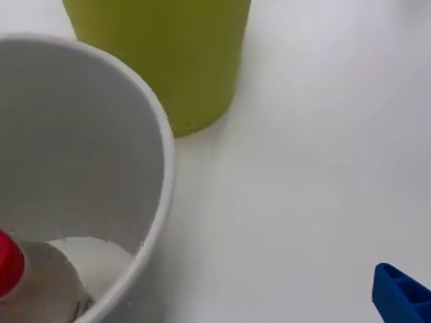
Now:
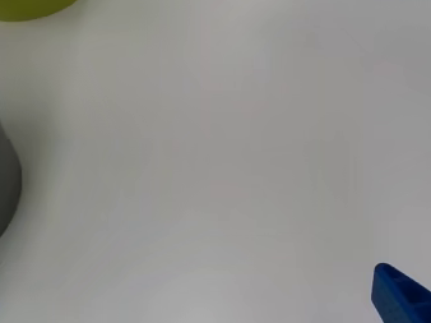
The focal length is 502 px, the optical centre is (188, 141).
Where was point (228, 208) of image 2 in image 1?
out of view
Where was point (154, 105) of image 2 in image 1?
[295, 247]
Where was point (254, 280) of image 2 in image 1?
out of view
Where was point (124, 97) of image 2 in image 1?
[264, 234]
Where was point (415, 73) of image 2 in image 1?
out of view
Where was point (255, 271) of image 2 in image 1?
out of view
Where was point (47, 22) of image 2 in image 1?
[186, 141]
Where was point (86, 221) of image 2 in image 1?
out of view
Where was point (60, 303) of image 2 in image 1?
out of view
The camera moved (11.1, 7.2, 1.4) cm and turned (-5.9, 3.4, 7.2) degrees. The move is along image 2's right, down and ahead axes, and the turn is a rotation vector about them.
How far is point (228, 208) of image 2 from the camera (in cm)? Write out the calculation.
Match in image 1: out of view, so can't triangulate
Depth by eye ~ 40.7 cm
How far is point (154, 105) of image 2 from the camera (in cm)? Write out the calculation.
Match in image 1: (295, 247)
Lens distortion: small
Corrected for the turn = (295, 247) rotated by (5.9, -3.4, -7.2) degrees = (272, 181)
Shift in x = 272 - 154 = 118 px
Pixels from centre = 272 - 188 = 84 px
Depth = (focal length * move right - pixels from centre * move ahead) / shift = (502 * 11.1 - 84 * 1.4) / 118 = (5572.2 - 117.6) / 118 = 5454.6 / 118 = 46.2 cm
